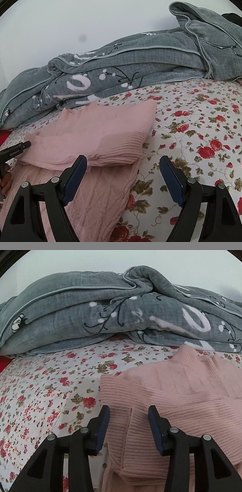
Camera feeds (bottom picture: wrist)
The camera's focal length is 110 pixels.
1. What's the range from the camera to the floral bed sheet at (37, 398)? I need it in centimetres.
It's 16.6 cm away.
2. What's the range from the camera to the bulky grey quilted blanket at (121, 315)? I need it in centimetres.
It's 24.9 cm away.
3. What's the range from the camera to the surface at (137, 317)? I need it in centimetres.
It's 24.4 cm away.
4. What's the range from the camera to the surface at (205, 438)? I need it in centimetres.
It's 5.4 cm away.
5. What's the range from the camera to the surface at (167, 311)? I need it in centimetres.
It's 22.6 cm away.
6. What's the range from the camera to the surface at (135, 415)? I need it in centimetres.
It's 11.9 cm away.
